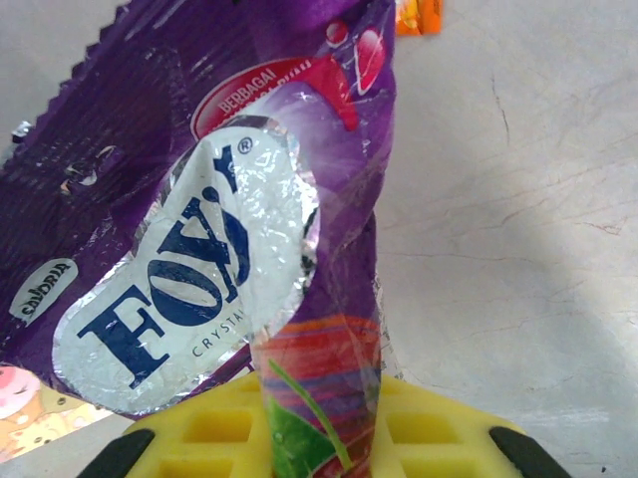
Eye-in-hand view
**Question:** Need depth of the point at (98,445) from the camera. [cm] Answer in JSON.
**Answer:** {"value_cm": 46.1}

**Question:** Which lies at a shorter distance from the camera: the point at (526,212) or the point at (258,39)? Answer in JSON.
**Answer:** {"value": "point at (258,39)"}

**Question:** How far into the scene is the point at (470,234), counting from the camera? [cm] Answer in JSON.
**Answer:** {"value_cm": 25.1}

**Question:** Please report the distance between the lens and the point at (422,51). [cm] Answer in JSON.
**Answer:** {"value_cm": 25.7}

**Question:** Between the point at (599,461) and the point at (98,445), how far is it? [cm] Answer in JSON.
**Answer:** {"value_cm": 49.7}

**Question:** Give me the depth of the point at (607,343). [cm] Answer in JSON.
**Answer:** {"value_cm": 22.0}

**Question:** How far off is the point at (599,461) from whoever took this picture? [cm] Answer in JSON.
**Answer:** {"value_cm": 22.5}

